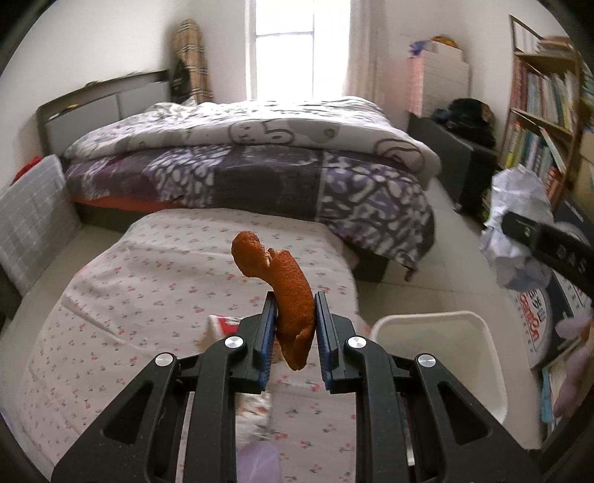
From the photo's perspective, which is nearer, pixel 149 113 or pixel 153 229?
pixel 153 229

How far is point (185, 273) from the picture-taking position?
368mm

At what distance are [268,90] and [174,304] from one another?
2634 mm

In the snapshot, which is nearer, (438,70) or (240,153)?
(240,153)

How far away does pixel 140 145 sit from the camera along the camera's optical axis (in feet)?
2.44

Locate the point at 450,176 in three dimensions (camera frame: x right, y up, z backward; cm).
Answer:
(90.4, 39.3, -108.7)

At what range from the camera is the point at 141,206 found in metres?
0.66

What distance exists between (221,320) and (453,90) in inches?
86.79

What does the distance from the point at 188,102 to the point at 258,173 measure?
210.3 cm

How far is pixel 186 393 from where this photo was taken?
0.06 metres

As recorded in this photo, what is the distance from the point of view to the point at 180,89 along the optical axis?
5.792 feet

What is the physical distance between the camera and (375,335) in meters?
0.28

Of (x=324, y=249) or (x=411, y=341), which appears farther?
(x=324, y=249)

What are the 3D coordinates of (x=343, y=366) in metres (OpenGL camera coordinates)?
(0.016, -0.042, -0.070)

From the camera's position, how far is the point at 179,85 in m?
1.73

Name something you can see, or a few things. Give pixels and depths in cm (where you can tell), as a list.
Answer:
- flowered tablecloth [149, 282]: 35.3 cm
- paper ball [518, 193]
- red-and-white wrapper [227, 327]: 21.7 cm

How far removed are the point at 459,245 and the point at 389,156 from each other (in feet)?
2.02

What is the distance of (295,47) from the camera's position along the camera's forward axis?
5.922ft
